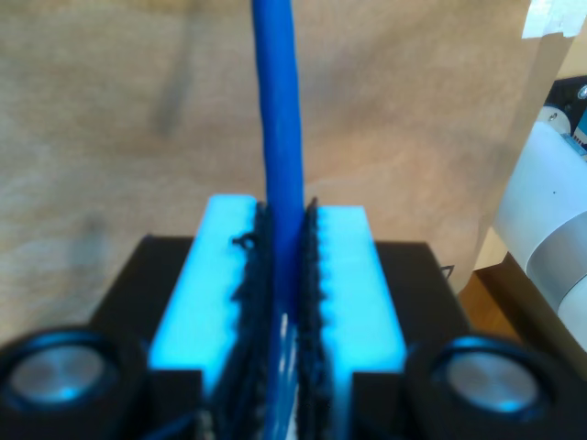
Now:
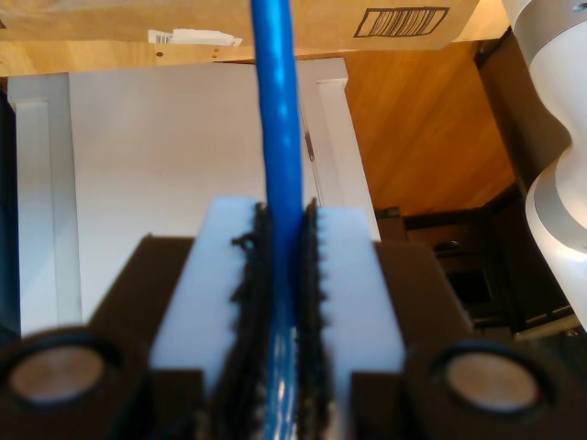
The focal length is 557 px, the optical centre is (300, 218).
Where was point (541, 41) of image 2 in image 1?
[562, 287]
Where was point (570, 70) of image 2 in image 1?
out of view
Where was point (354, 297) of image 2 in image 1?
moved
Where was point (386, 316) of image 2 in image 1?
moved
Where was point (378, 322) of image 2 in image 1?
moved
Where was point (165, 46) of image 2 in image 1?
hidden
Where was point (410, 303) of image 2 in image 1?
on the gripper
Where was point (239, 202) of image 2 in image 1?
moved
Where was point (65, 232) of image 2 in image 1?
out of view
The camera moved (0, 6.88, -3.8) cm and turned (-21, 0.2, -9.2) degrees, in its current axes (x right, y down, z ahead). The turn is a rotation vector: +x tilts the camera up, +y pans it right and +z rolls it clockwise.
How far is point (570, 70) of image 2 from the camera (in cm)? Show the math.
In image 1: out of view, so can't triangulate
Depth by eye ≈ 41.6 cm
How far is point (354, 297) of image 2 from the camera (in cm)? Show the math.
In image 1: it moved, so can't triangulate
Depth by eye ≈ 7.9 cm
